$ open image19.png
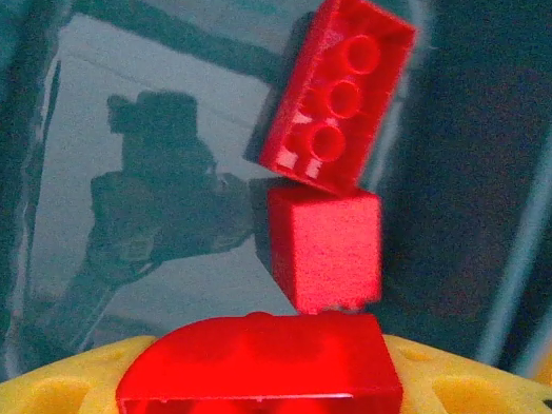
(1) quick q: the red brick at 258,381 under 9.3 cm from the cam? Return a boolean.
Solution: true
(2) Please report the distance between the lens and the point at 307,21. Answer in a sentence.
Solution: Along the camera's viewing axis, the point at 307,21 is 15 cm out.
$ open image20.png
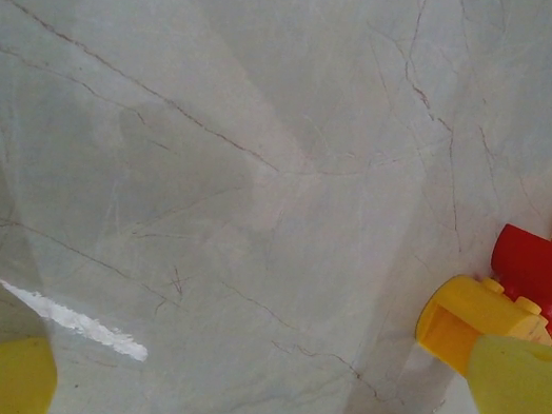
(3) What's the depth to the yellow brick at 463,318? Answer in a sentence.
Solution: The z-distance from the camera to the yellow brick at 463,318 is 17 cm.
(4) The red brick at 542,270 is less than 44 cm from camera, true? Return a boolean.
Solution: true
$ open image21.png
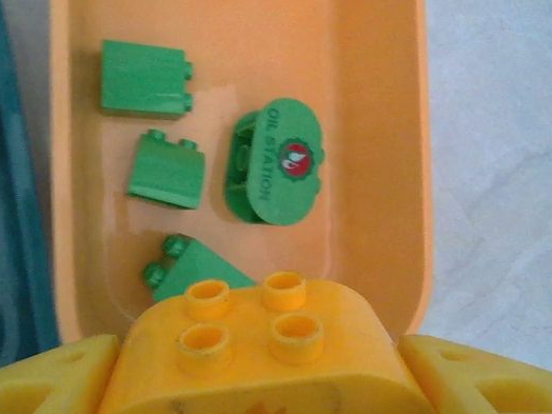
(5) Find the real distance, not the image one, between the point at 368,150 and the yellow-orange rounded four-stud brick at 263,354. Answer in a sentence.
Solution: Going straight from the point at 368,150 to the yellow-orange rounded four-stud brick at 263,354 covers 18 cm.
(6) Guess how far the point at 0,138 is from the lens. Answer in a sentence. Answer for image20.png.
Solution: The point at 0,138 appears at a camera distance of 7 cm.
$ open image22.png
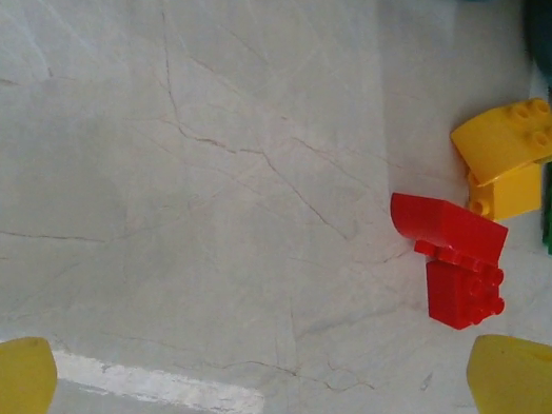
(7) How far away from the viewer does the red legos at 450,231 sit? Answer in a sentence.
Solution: The red legos at 450,231 sits 18 cm from the camera.
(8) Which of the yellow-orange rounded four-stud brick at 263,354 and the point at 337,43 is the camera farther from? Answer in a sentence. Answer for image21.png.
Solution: Between the yellow-orange rounded four-stud brick at 263,354 and the point at 337,43, the one lying at greater depth is the point at 337,43.
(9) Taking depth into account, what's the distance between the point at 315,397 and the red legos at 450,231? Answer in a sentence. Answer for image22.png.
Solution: The Euclidean distance from the point at 315,397 to the red legos at 450,231 measures 10 cm.
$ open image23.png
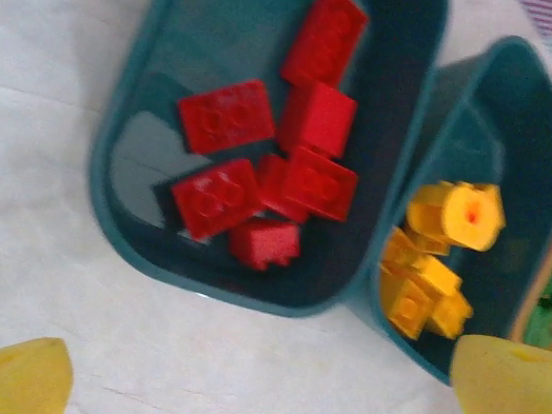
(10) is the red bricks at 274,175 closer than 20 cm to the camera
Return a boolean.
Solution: false
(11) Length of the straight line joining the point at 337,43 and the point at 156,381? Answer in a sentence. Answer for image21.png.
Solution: Going straight from the point at 337,43 to the point at 156,381 covers 23 cm.
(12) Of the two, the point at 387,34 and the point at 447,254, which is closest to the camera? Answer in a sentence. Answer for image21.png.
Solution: Between the point at 387,34 and the point at 447,254, the lens is nearest to the point at 387,34.
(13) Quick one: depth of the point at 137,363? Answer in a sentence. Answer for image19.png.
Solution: From where the picture was taken, the point at 137,363 is about 7 cm away.
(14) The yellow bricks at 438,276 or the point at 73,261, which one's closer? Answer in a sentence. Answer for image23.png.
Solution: When the point at 73,261 and the yellow bricks at 438,276 are compared by distance to the camera, the closer is the point at 73,261.
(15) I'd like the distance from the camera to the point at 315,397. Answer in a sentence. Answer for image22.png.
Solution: Looking through the camera, the point at 315,397 is about 20 cm away.
